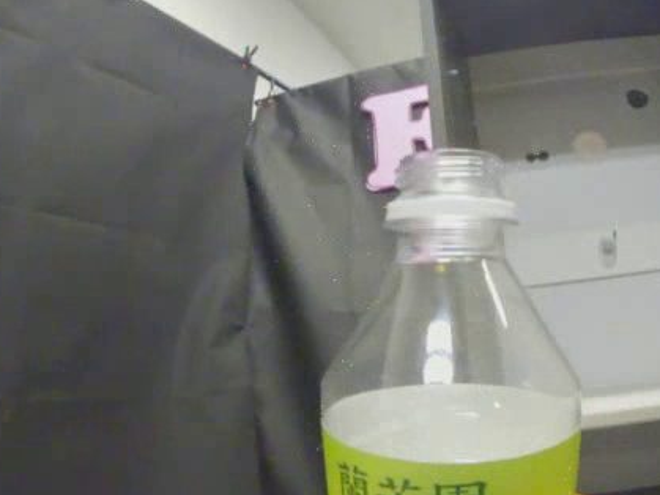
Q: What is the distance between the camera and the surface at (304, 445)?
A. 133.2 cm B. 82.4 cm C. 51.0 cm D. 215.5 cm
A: B
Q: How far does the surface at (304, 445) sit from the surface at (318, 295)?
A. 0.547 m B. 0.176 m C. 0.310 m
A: C
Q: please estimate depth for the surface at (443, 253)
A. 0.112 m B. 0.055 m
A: A
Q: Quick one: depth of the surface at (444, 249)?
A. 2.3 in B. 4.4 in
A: B
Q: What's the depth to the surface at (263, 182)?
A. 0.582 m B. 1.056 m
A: B
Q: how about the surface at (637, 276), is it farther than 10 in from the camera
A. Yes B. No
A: A
